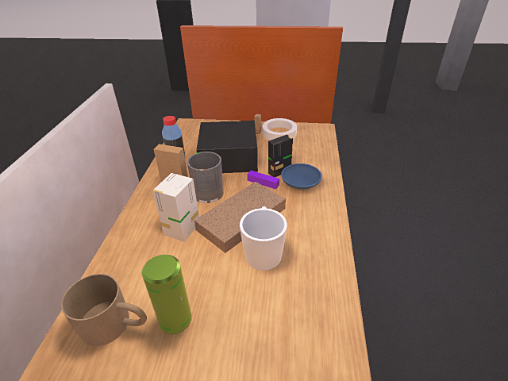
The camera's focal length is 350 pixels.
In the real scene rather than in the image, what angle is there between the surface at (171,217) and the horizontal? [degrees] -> 90
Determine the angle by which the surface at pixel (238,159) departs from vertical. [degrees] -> 0
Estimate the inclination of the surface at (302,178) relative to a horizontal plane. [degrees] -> 1
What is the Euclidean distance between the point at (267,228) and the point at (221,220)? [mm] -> 100
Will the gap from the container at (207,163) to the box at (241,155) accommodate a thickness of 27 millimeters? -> yes
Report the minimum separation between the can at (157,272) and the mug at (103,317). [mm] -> 13
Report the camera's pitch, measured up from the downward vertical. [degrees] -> 52
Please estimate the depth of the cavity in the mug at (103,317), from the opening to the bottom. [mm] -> 69
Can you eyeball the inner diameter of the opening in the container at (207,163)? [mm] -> 69
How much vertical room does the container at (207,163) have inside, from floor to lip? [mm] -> 90
